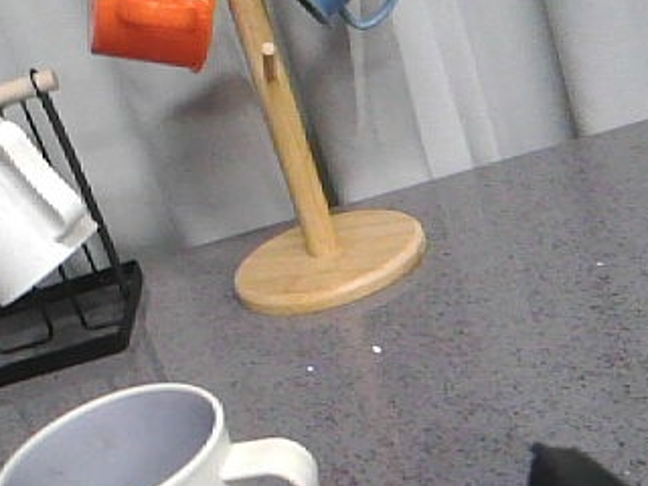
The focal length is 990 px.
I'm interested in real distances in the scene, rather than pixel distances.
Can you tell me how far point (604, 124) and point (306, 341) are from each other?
308 millimetres

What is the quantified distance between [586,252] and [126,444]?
32.3 centimetres

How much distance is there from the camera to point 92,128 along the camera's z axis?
78.1cm

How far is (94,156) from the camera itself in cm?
79.1

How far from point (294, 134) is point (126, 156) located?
0.644 feet

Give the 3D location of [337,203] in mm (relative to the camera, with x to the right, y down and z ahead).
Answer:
(10, -31, 790)

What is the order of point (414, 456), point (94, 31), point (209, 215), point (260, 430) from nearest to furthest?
point (414, 456), point (260, 430), point (94, 31), point (209, 215)

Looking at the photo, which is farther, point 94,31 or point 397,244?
point 397,244

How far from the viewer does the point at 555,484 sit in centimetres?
10.6

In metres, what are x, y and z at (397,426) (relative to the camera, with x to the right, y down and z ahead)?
(0.035, 0.088, 0.480)

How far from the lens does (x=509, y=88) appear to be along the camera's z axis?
2.501 ft

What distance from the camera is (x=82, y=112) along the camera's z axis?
776mm

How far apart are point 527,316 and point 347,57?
277mm

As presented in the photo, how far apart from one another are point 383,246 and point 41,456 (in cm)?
34.0

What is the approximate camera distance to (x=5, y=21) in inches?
30.08

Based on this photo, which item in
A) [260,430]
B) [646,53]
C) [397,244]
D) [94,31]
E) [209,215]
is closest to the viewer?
[260,430]

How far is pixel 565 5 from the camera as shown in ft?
2.371

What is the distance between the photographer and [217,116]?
2.493 ft

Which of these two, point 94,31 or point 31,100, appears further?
point 31,100

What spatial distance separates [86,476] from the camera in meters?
0.371

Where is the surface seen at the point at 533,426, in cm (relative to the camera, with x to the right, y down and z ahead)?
(9.3, 8.2, 45.2)

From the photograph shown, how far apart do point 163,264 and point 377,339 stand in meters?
0.273

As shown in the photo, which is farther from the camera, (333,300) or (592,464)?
(333,300)
